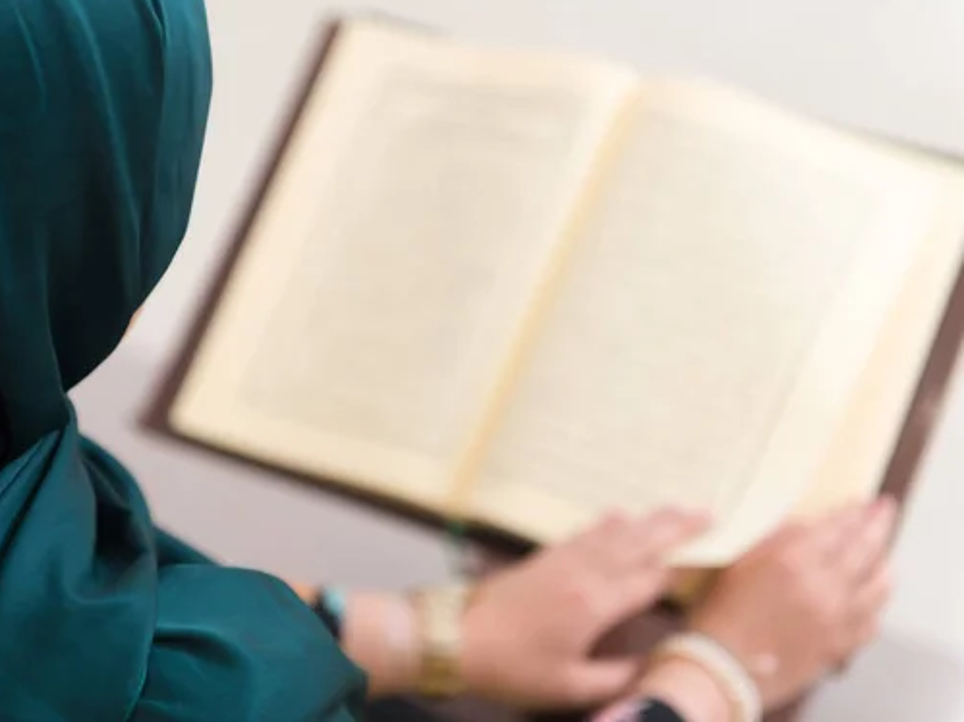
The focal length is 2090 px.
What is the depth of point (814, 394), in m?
0.943
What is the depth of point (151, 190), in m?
0.740
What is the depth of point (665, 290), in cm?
97.1
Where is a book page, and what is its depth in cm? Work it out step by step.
Pixel: (396, 257)
Edge pixels: (273, 462), (520, 53)
Span in pixels = sqrt((520 - 273)**2 + (462 - 53)**2) = 478 px
Real span ~ 23.2 cm
Distance from the camera = focal length * real span / span in pixels = 2090 * 23.2 / 478 = 101.4 cm
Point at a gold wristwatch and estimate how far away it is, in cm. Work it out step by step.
Pixel: (441, 639)
Edge pixels: (439, 697), (445, 585)
Span in pixels = sqrt((445 - 439)**2 + (697 - 585)**2) = 112 px
Real span ~ 5.0 cm
Distance from the camera = focal length * real span / span in pixels = 2090 * 5.0 / 112 = 93.3 cm
